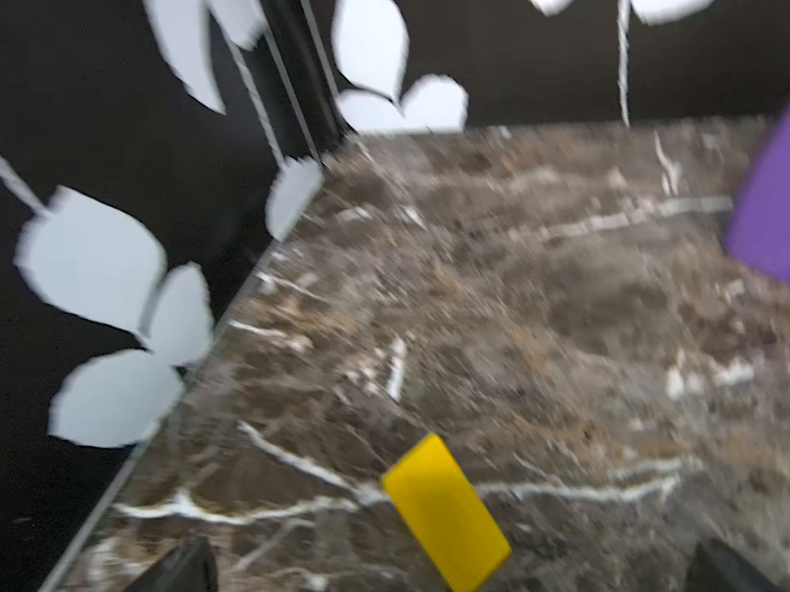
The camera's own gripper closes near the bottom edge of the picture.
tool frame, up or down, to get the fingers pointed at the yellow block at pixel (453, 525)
down
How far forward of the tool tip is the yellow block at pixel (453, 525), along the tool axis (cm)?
7.7 cm
